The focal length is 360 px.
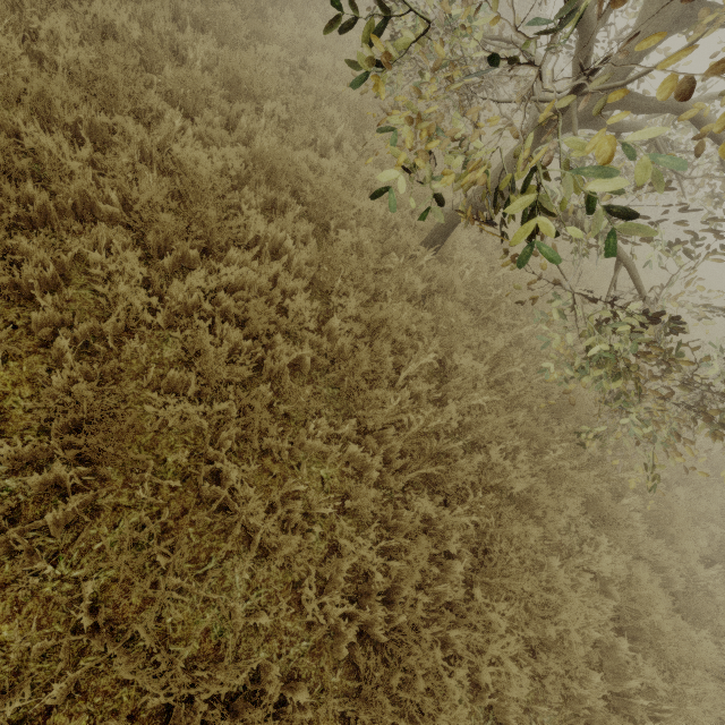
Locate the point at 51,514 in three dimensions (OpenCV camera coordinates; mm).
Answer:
(-2004, 982, 2336)

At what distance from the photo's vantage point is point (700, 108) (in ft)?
7.13

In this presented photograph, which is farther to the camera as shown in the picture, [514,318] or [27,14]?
[514,318]

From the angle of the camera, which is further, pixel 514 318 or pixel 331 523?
pixel 514 318

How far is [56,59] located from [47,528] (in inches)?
213

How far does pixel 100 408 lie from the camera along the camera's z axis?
278 centimetres

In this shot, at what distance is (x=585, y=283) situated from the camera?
29.5ft

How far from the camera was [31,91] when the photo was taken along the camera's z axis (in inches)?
144

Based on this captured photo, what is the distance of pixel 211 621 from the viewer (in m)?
2.70

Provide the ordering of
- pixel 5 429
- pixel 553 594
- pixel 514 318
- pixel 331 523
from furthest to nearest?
pixel 514 318 > pixel 553 594 > pixel 331 523 > pixel 5 429

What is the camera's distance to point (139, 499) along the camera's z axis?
278 cm

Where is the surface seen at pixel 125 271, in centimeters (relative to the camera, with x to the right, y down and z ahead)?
(-216, -83, 330)

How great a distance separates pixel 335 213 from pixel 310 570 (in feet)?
15.2

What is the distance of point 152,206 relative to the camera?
3896mm

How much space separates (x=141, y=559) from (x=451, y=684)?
246cm

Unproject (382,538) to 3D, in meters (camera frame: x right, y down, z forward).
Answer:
(0.20, 1.77, 3.65)

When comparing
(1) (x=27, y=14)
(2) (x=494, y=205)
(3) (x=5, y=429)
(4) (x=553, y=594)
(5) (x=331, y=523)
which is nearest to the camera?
(2) (x=494, y=205)

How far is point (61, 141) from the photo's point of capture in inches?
150

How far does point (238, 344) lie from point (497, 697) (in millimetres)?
4123

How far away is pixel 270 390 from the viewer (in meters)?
3.86

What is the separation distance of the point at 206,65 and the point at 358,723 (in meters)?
8.43

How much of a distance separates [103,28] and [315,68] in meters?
3.62
